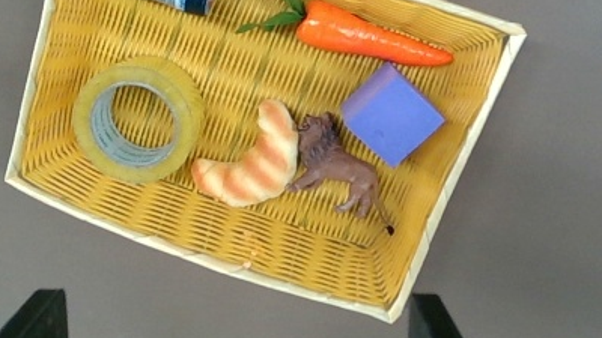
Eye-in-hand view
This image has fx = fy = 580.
In a mirror-image copy of the picture, is the brown toy animal farther right than the tape?
Answer:
no
Does nudging the tape toward the left edge of the picture mean closing in on the brown toy animal sideways?
Answer:
no
